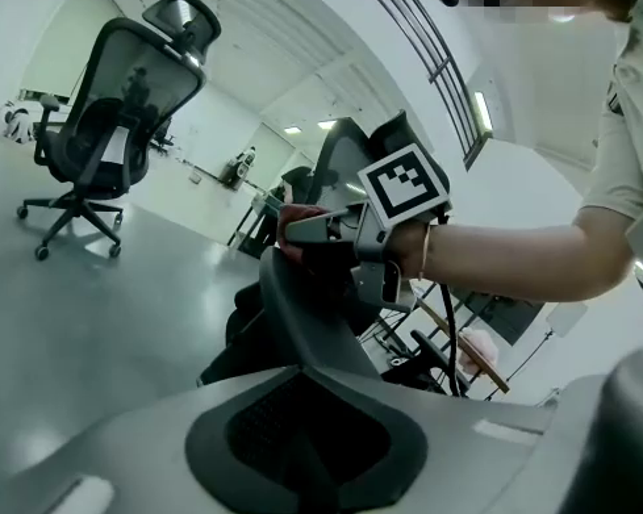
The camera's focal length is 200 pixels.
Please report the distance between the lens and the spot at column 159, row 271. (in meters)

0.92

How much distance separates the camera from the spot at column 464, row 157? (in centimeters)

283

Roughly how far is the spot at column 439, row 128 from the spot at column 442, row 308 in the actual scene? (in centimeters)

219

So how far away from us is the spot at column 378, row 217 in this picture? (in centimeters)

18

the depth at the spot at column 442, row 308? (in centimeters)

215

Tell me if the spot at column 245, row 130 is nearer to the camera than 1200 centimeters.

yes

